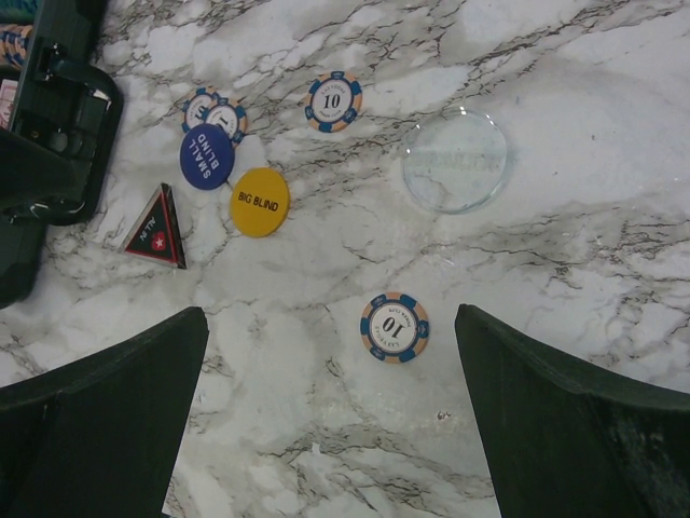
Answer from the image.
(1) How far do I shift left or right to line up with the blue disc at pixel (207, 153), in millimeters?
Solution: Left: 94 millimeters.
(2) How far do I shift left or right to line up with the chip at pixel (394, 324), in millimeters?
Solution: Right: 32 millimeters.
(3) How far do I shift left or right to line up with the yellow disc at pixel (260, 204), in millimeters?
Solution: Left: 52 millimeters.
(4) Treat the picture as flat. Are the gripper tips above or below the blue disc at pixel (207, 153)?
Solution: Below.
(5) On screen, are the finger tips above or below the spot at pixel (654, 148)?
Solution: Below.
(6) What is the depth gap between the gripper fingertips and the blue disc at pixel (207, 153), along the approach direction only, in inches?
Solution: ~6.9 inches.
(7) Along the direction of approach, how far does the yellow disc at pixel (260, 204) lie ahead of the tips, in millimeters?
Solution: ~133 millimeters.
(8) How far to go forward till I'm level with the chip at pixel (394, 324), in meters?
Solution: ~0.046 meters.
